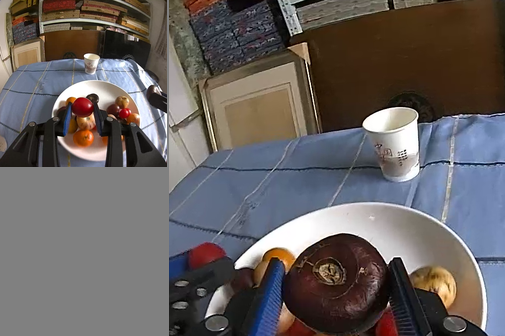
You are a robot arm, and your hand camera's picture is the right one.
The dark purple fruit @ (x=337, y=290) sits 10.8 cm from the camera.
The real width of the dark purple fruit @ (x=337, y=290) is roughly 3.9 cm.
